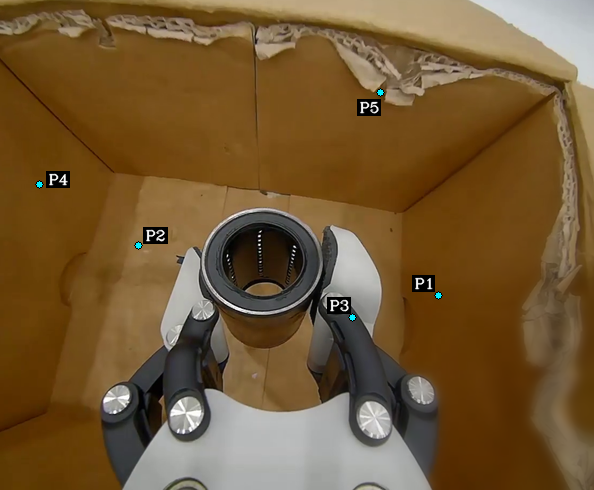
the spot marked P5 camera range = 13.0 cm.
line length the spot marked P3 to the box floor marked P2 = 21.8 cm.
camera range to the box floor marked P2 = 22.7 cm.
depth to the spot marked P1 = 18.9 cm.
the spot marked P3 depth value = 8.3 cm.
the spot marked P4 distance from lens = 16.4 cm.
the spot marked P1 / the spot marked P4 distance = 29.1 cm.
